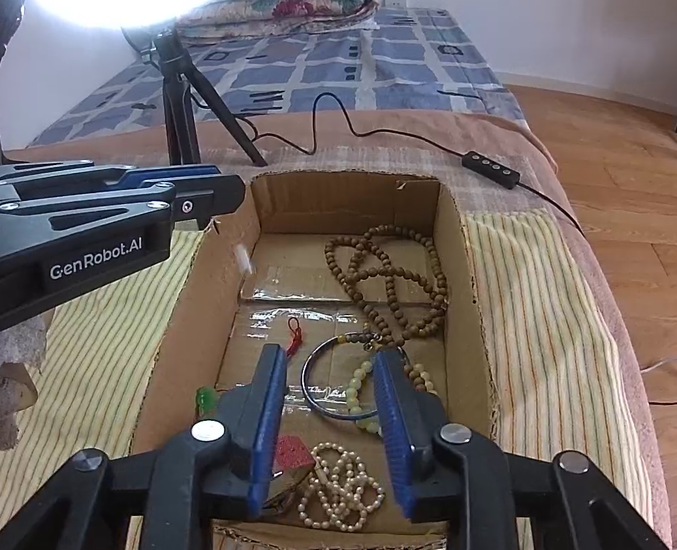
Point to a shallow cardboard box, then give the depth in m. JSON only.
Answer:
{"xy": [471, 320], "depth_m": 0.225}

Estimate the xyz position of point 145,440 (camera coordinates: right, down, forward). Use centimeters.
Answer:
(-9.9, 8.8, 18.0)

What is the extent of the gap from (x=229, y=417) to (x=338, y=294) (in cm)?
22.2

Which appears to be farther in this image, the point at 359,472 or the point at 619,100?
the point at 619,100

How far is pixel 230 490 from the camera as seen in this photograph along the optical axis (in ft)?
0.22

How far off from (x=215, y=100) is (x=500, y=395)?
14.64 inches

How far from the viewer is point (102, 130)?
2.012 feet

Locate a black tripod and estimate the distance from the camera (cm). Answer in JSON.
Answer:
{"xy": [177, 91], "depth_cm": 32.8}

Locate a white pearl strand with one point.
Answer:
(341,489)

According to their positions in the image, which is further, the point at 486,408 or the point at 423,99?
the point at 423,99

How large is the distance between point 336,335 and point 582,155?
3.869 ft

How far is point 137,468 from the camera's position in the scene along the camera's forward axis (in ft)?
0.22

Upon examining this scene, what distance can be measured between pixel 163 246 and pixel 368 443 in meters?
0.17

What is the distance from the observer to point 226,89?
70.2 cm

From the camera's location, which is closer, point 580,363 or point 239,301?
point 580,363

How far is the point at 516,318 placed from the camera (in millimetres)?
282

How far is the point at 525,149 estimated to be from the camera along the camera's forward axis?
469 mm

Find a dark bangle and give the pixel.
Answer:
[321, 385]

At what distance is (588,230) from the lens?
833 millimetres

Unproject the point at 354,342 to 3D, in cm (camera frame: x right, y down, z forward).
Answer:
(1.1, 4.7, 27.6)

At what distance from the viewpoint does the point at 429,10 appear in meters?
1.19
